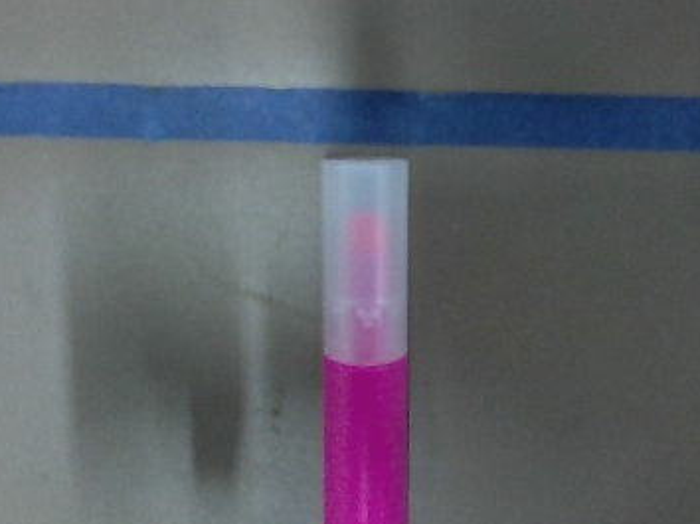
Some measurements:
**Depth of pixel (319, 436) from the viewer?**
7.0 in.

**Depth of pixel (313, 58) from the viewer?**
6.5 in.

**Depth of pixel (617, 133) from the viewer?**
6.6 in.

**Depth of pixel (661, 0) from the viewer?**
6.4 in.

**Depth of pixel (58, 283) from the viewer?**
6.9 in.

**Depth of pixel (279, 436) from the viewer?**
7.0 in.

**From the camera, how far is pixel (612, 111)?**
6.5 in.

